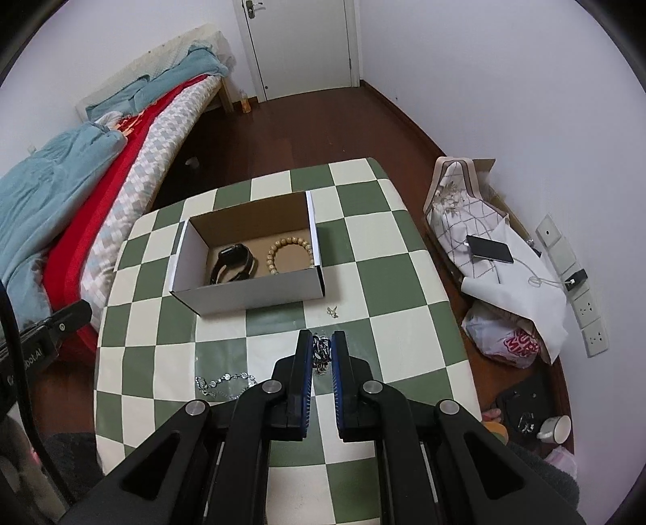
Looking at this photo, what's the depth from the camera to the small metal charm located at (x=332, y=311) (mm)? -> About 302mm.
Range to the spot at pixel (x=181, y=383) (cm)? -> About 26.8cm.
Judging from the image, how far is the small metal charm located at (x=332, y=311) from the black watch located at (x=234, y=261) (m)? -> About 0.158m.
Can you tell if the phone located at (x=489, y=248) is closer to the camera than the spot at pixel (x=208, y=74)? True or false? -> True.
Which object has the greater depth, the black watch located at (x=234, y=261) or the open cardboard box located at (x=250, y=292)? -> The black watch.
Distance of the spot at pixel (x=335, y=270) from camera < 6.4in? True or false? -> False.
